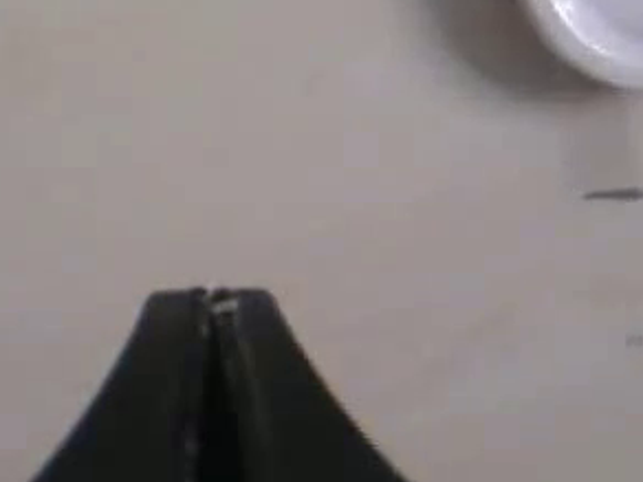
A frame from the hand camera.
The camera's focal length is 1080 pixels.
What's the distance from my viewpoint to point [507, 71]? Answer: 227 millimeters
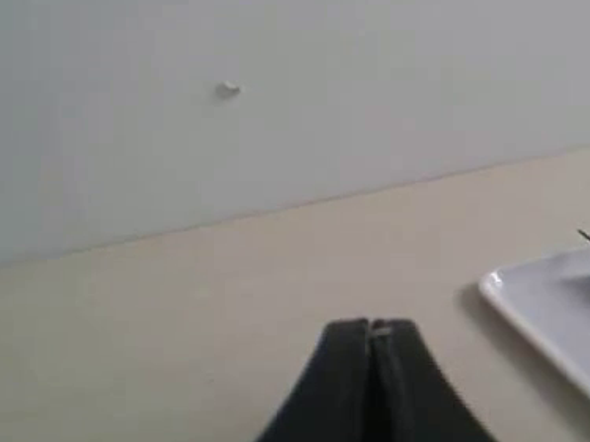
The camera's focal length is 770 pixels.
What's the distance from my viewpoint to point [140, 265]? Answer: 652 millimeters
